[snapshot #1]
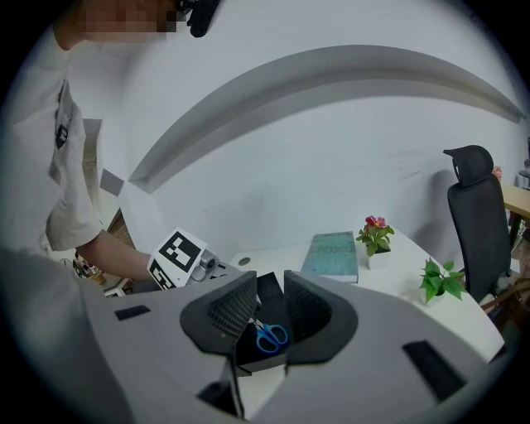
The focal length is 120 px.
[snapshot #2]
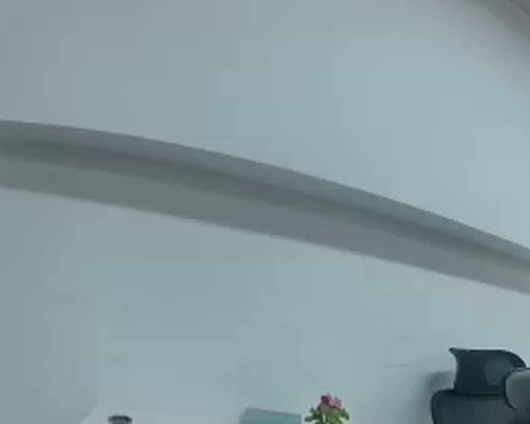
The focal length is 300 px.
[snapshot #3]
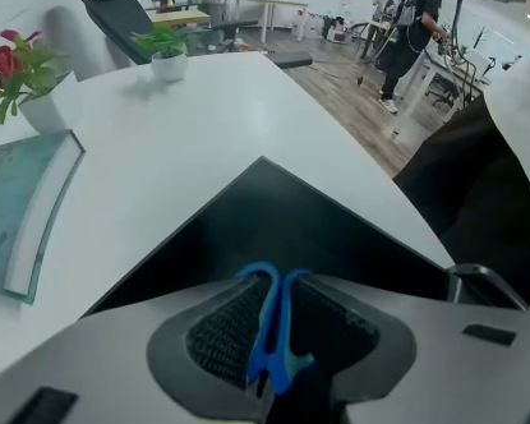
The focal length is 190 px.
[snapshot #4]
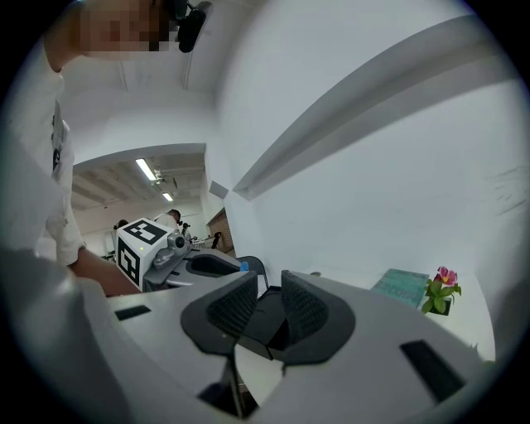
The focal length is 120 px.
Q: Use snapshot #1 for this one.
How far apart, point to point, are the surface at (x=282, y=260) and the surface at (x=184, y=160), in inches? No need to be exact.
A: approximately 29 inches
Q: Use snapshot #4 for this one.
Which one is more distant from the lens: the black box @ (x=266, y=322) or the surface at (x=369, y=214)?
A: the surface at (x=369, y=214)
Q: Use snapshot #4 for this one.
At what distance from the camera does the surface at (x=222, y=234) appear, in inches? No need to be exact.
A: approximately 127 inches
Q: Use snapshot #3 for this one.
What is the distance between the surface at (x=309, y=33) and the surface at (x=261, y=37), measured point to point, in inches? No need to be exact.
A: approximately 44 inches
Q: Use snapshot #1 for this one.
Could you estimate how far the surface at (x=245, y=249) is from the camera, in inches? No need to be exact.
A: approximately 27 inches
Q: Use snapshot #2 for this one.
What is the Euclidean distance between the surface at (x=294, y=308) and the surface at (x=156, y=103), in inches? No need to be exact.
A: approximately 27 inches
